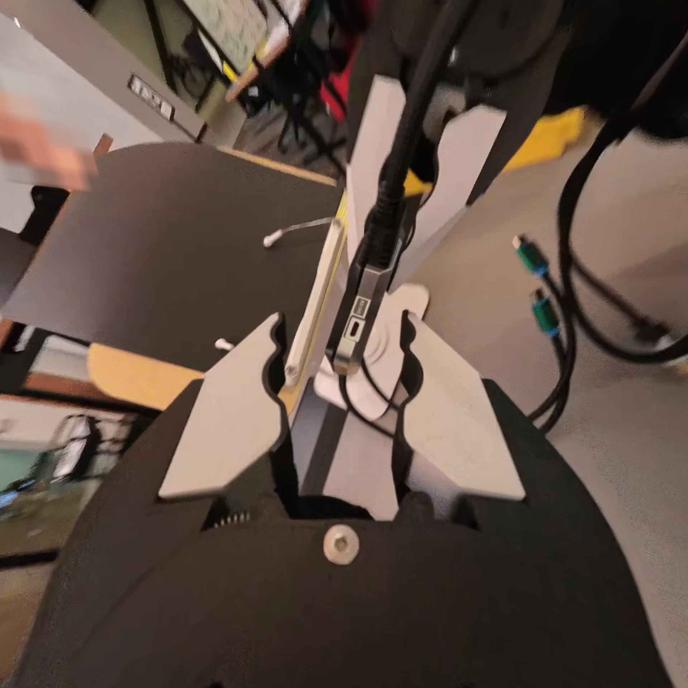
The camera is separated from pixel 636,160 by 13.2 inches.
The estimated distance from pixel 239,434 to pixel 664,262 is 16.5 inches.
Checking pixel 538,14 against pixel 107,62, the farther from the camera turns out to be pixel 107,62.
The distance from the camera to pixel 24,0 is 168.6 inches.
